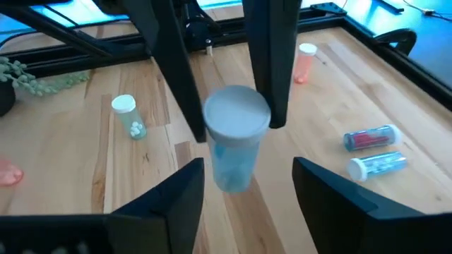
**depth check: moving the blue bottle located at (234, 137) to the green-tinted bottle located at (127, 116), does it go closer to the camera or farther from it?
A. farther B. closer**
A

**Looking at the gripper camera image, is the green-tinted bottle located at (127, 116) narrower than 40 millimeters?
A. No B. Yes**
B

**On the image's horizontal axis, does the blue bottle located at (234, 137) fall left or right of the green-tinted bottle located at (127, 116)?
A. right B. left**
A

